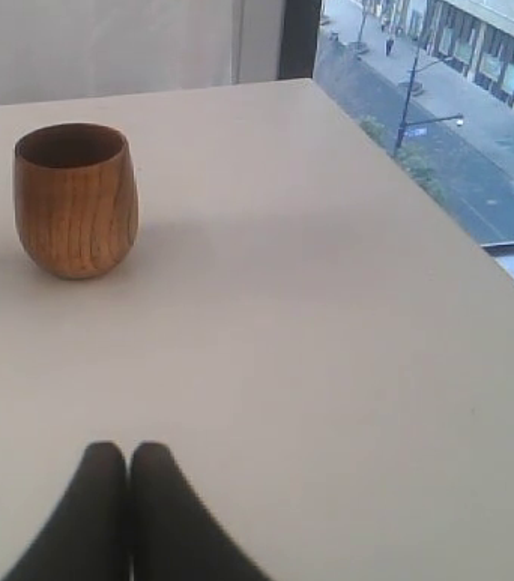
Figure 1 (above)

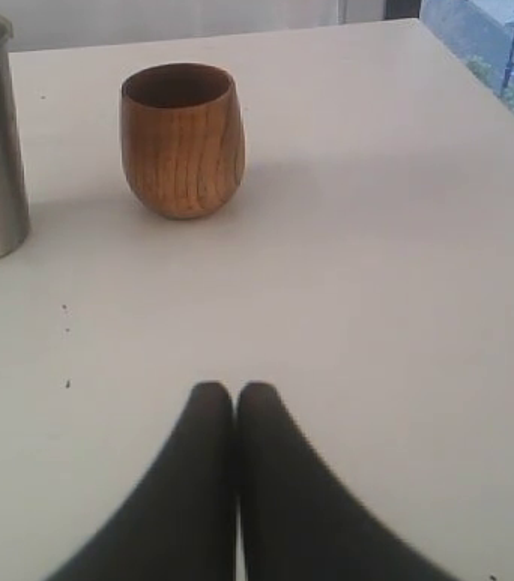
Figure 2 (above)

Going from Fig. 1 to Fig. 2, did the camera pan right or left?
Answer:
Left
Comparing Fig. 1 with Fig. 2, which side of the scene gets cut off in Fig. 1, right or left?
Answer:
Left
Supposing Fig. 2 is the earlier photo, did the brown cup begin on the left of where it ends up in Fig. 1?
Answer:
No
